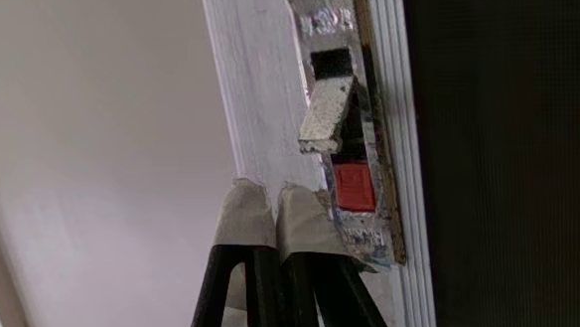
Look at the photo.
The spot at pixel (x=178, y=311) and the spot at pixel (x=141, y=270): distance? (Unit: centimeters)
That's roughly 5.7 cm.
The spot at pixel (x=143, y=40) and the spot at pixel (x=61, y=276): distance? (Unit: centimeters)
That's roughly 35.5 cm.
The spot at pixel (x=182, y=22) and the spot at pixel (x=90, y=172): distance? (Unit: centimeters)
That's roughly 21.3 cm.
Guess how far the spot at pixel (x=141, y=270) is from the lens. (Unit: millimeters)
Around 635 mm.
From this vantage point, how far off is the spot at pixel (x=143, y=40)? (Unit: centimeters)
The camera is 51.0 cm from the spot at pixel (x=143, y=40).
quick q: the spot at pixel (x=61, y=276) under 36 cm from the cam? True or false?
false
